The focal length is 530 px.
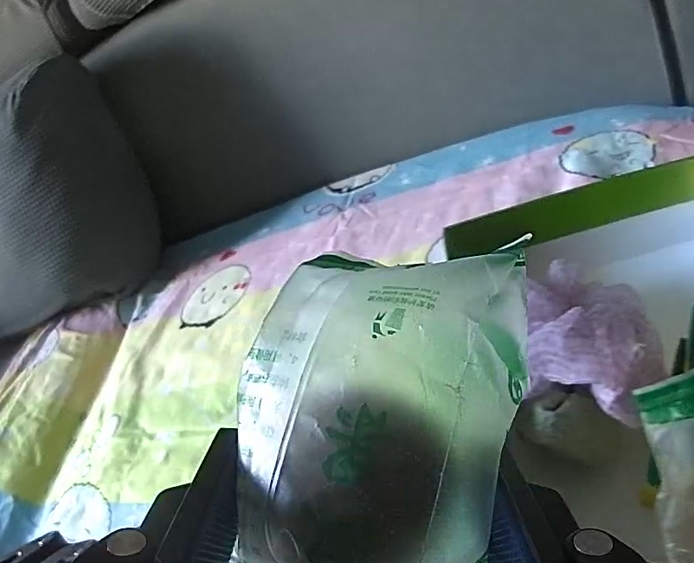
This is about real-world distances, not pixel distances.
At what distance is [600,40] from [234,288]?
0.514 meters

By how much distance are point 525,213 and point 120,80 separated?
2.039 feet

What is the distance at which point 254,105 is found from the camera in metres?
0.669

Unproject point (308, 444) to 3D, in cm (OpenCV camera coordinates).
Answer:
(-0.7, 2.9, 9.3)

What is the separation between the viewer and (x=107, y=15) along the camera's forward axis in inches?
24.28

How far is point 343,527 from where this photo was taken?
0.290 feet

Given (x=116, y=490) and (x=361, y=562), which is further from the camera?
(x=116, y=490)

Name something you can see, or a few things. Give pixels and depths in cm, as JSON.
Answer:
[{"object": "grey sofa seat", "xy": [363, 59], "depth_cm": 61.4}, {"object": "colourful cartoon blanket", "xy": [121, 396], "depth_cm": 49.8}, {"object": "purple cloth", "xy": [588, 331], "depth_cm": 21.4}]

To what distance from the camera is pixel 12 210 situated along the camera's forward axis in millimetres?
584

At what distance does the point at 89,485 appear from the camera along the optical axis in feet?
1.356

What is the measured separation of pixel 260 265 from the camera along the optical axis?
23.23 inches

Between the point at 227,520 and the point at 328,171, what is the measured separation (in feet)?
2.059

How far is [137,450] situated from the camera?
424 millimetres

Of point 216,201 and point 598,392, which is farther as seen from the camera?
point 216,201

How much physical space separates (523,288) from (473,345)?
17 mm

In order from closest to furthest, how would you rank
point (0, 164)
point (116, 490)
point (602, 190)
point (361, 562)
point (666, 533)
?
point (361, 562), point (666, 533), point (602, 190), point (116, 490), point (0, 164)

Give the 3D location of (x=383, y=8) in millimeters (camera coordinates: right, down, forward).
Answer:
(42, -327, 580)

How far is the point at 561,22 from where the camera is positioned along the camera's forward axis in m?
0.539
